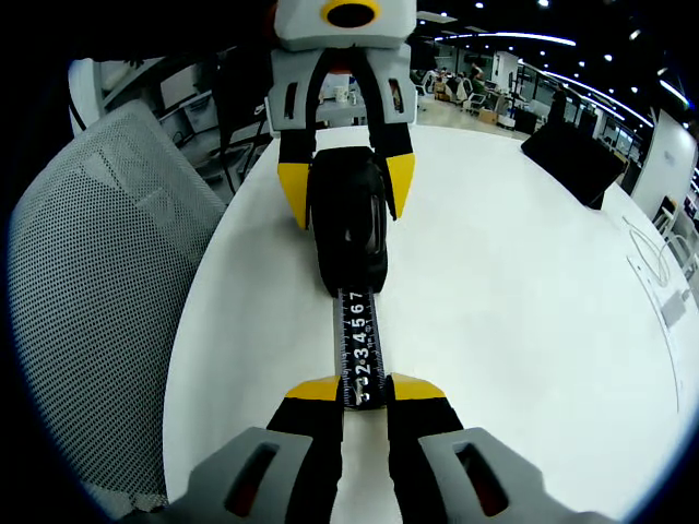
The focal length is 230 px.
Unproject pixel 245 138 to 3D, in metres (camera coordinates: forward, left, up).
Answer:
(0.801, 0.490, 0.566)

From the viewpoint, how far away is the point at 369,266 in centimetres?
14.0

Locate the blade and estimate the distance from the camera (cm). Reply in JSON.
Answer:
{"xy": [358, 323], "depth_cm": 13.8}

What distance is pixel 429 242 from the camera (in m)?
0.195

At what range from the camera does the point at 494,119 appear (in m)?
3.260

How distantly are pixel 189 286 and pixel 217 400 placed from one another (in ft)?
0.444

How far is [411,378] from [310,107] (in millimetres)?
166

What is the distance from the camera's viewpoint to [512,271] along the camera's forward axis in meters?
0.171

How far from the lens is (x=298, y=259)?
18.9 cm

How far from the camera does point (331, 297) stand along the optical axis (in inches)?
6.42

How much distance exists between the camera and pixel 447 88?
143.01 inches

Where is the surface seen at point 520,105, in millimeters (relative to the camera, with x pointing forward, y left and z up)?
(3035, -3393, 3437)

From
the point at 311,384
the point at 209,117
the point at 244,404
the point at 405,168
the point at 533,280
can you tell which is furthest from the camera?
the point at 209,117

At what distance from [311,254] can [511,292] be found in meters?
0.169

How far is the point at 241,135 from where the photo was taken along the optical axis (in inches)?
31.25

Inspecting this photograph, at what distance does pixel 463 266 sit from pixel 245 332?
0.175m

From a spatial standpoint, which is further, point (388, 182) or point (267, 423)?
point (388, 182)

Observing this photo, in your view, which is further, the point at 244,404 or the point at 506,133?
the point at 506,133
